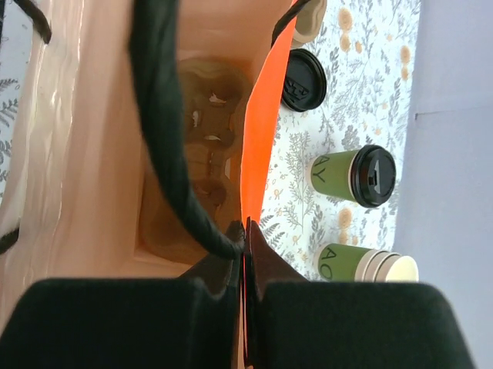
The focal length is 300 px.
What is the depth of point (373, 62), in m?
0.59
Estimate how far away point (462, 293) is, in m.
0.58
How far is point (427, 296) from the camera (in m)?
0.03
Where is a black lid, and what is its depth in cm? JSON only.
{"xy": [305, 80], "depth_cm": 47.0}
